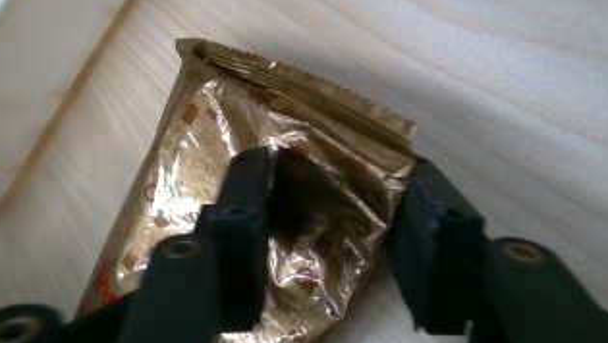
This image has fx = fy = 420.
* **the packet at <263, 93> z distance from camera:** 3.8 inches.
* **the spot at <527, 168> distance from viewpoint:** 4.1 inches.
* **the spot at <331, 342> distance from lens:** 4.8 inches.
* **the spot at <205, 236> depth:** 2.9 inches.
* **depth to the spot at <361, 305>:** 4.7 inches.
* **depth at the spot at <110, 158>:** 7.5 inches.
* **the spot at <197, 2> range from camera:** 7.0 inches.
* **measured depth of the spot at <493, 141>:** 4.3 inches.
